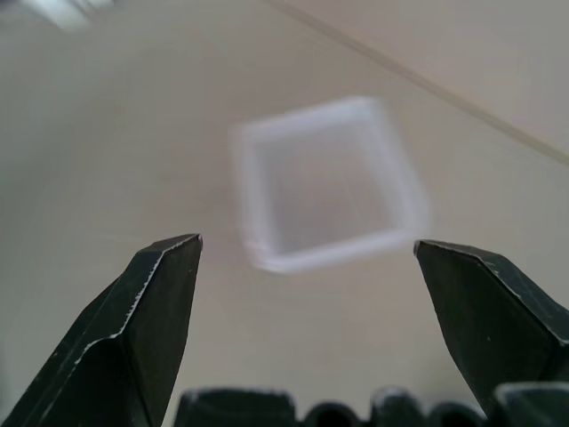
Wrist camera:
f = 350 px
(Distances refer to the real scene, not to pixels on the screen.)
Operator: Checking: how far is the spot at column 172, row 345 from the spot at column 536, row 330? Reply in plain English.
Robot: Between the spot at column 172, row 345 and the spot at column 536, row 330, the distance is 7.1 centimetres.
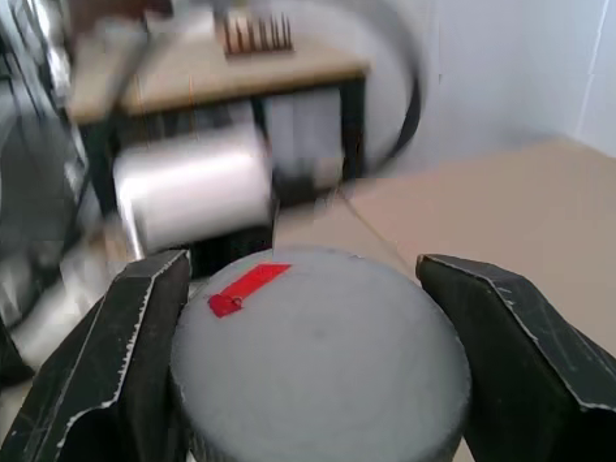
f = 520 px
Operator: Checking: how far is the spot at column 9, row 375 from the spot at column 132, row 345? Reply in plain English.
Robot: Between the spot at column 9, row 375 and the spot at column 132, row 345, the distance is 26.3 centimetres.
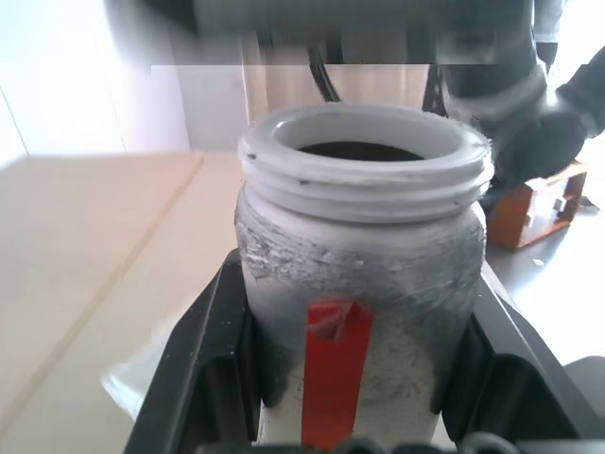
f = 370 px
Operator: Checking: how far is the spot at column 505, row 310 from the spot at column 424, row 121? Reply in plain English.
Robot: Between the spot at column 505, row 310 and the spot at column 424, row 121, the distance is 3.7 centimetres.
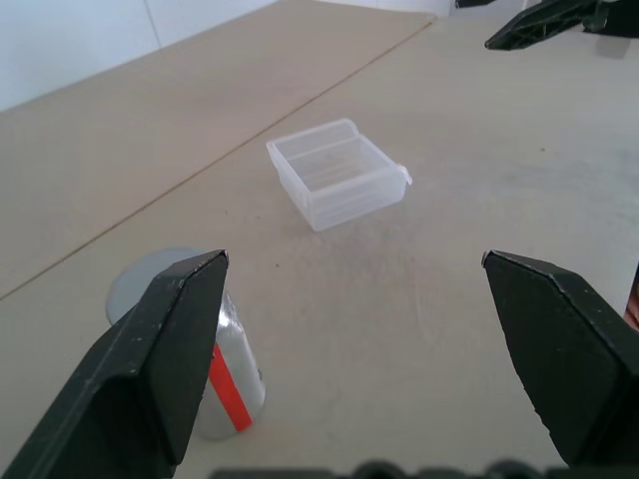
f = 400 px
Operator: Checking: how far is the spot at column 366, row 180 from the spot at column 630, row 148? Reply in plain English.
Robot: Between the spot at column 366, row 180 and the spot at column 630, row 148, the distance is 29.2 centimetres.
